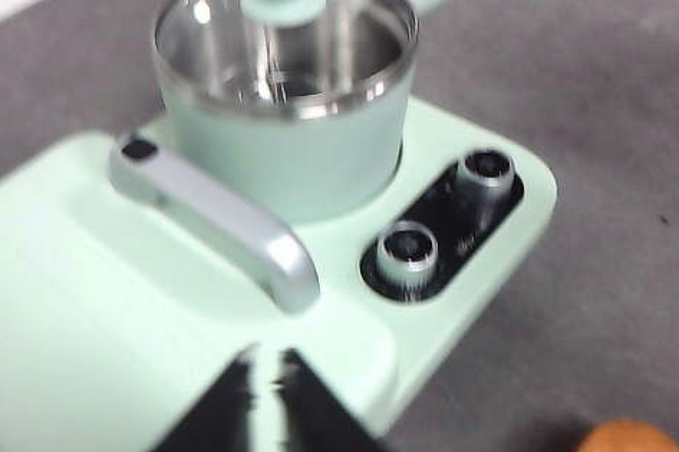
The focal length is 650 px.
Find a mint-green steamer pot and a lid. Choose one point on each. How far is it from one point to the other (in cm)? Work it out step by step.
Mint-green steamer pot: at (272, 119), depth ≈ 33.8 cm
Lid: at (296, 13), depth ≈ 35.6 cm
Gap across the image ≈ 6.2 cm
Depth gap = 35.6 − 33.8 = 1.8 cm
Straight-line distance = √(gap across the image² + depth gap²) = √(6.2² + 1.8²) = 6.5 cm
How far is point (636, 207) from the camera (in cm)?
46.7
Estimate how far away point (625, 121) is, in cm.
52.8
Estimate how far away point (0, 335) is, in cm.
32.4
